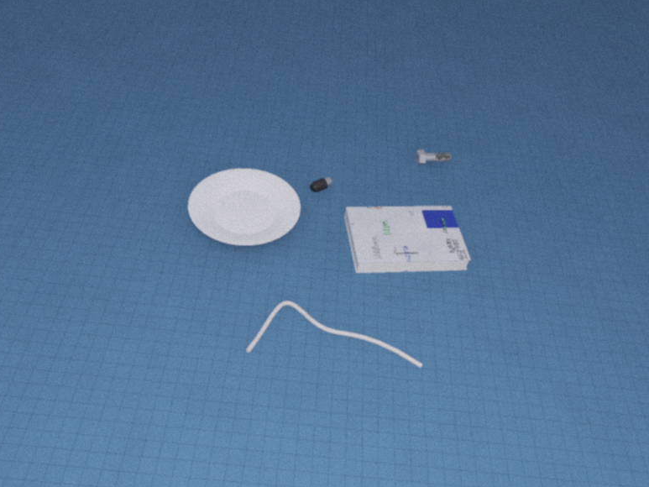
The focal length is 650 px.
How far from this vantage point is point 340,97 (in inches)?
50.91

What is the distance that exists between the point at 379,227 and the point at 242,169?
25.4cm

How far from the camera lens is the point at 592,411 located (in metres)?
0.853

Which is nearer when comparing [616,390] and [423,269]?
[616,390]

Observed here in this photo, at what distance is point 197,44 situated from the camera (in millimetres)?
1376

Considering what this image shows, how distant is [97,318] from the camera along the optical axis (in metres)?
0.874

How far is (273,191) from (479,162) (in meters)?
0.397

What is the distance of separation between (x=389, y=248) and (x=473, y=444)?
31.6 cm

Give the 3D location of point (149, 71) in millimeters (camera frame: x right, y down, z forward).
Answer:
(-346, -340, 1287)

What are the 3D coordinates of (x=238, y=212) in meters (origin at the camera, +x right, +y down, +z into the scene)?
(-0.137, -0.050, 1.036)

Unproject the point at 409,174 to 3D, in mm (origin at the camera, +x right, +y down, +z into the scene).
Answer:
(150, -123, 1151)

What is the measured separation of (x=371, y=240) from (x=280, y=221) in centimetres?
14.8

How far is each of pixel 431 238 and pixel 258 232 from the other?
0.889 ft

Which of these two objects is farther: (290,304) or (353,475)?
(290,304)

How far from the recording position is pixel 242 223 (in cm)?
101.9

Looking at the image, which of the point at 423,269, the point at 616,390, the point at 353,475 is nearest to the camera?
the point at 353,475

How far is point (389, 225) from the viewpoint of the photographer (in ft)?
3.355

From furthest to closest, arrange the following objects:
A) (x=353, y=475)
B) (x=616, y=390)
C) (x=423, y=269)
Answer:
(x=423, y=269) > (x=616, y=390) > (x=353, y=475)

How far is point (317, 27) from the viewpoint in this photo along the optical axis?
1478 millimetres

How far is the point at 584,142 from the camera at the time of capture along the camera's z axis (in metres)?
1.275

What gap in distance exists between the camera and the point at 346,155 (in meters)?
1.169

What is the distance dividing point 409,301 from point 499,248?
0.199 metres

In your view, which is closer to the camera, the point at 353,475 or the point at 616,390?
the point at 353,475
